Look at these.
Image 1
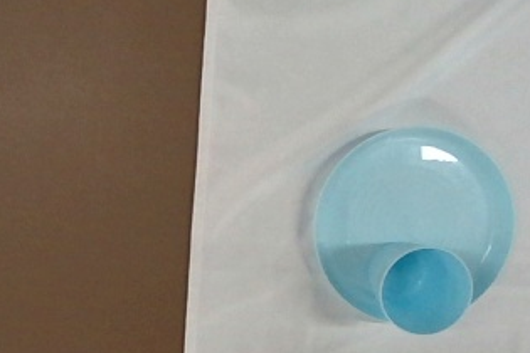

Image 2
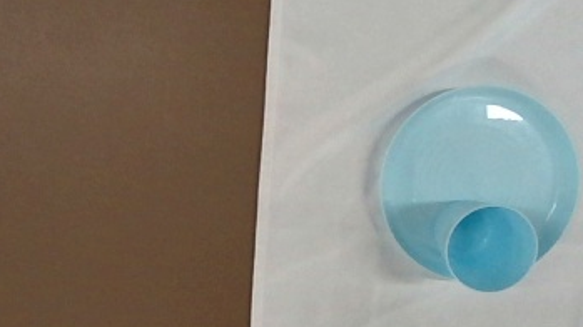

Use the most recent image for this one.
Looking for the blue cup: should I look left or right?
right

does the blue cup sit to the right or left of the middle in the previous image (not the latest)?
right

